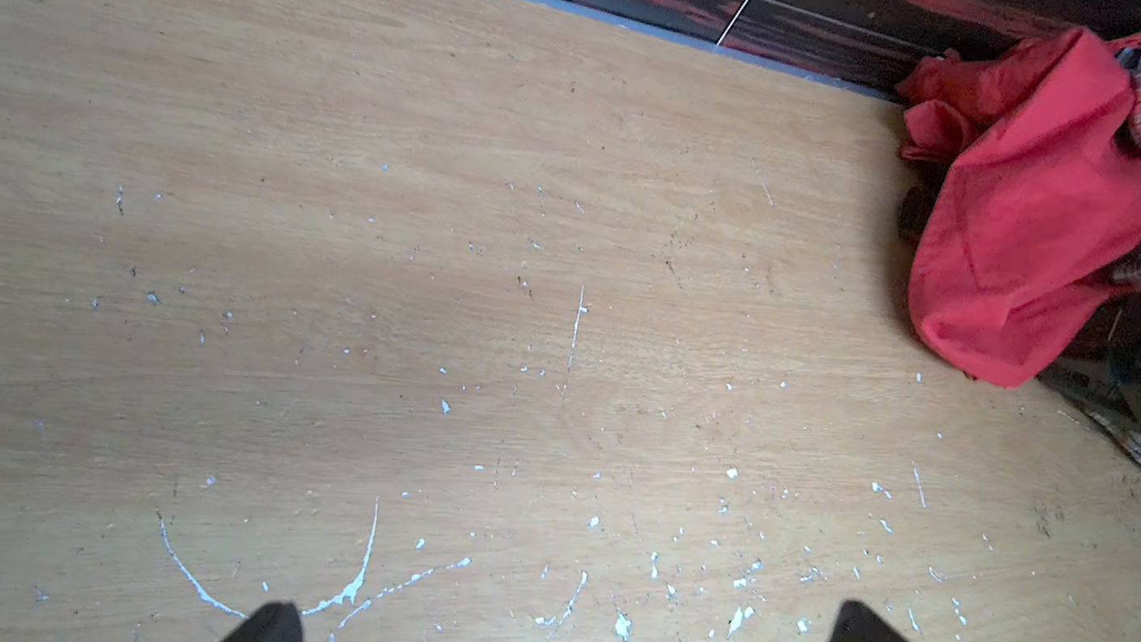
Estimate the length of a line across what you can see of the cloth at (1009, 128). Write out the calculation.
Physical size ≈ 23.1 cm
Edge pixels: (944, 57), (1126, 255)
Size in the image = √((1126 − 944)² + (255 − 57)²) = 269 px
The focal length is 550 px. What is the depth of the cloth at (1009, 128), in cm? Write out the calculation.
Distance from the camera = focal length × physical size ÷ size in the image = 550 × 23.1 ÷ 269 = 47.2 cm
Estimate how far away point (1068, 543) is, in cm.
42.9
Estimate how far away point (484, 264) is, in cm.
36.4
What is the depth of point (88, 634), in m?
0.230
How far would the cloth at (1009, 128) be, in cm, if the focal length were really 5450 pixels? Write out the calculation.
Distance from the camera = focal length × physical size ÷ size in the image = 5450 × 23.1 ÷ 269 = 468.0 cm
